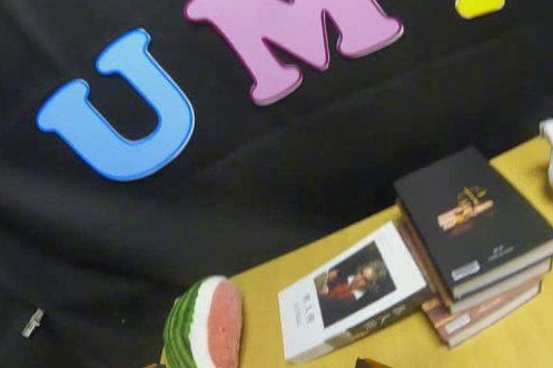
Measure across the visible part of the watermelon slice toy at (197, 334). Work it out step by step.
Physical size ≈ 14.7 cm
Endpoints: (163, 333), (241, 336)
Size in pixels = √((241 - 163)² + (336 - 333)²) = 78 px
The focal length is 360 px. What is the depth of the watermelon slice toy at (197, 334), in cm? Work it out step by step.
Depth = focal length × physical size / size in pixels = 360 × 14.7 / 78 = 67.8 cm
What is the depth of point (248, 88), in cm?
72.6
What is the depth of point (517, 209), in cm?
42.9
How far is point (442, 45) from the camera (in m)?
0.65
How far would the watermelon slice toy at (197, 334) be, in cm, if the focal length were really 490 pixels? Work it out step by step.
Depth = focal length × physical size / size in pixels = 490 × 14.7 / 78 = 92.3 cm
